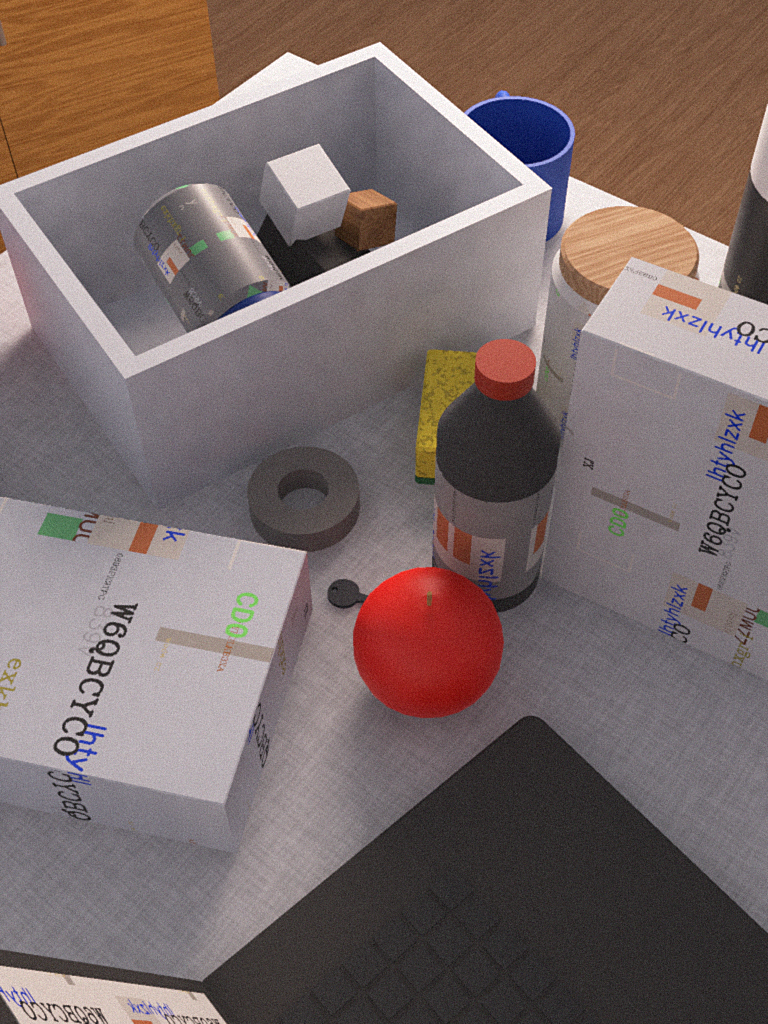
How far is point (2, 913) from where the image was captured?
2.046ft

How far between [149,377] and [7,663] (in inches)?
6.92

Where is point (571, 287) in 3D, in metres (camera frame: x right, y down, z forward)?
(0.109, -0.131, 0.718)

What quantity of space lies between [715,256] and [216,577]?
1.566 ft

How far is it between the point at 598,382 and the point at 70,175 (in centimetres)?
39.9

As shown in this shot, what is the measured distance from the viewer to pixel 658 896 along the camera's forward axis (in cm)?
61.4

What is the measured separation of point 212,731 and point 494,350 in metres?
0.237

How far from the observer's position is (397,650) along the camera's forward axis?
638mm

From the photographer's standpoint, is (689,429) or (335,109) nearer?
(689,429)

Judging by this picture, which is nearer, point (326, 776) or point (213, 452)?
point (326, 776)

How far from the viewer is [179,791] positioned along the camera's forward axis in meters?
0.598

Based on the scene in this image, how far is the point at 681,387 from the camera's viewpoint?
0.574 meters

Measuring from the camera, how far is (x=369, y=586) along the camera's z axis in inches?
29.26

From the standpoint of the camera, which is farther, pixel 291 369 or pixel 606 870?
pixel 291 369

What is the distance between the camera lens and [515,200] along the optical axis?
0.776m

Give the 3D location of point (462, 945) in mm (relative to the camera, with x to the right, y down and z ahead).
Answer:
(38, 211, 599)

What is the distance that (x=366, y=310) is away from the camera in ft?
2.501
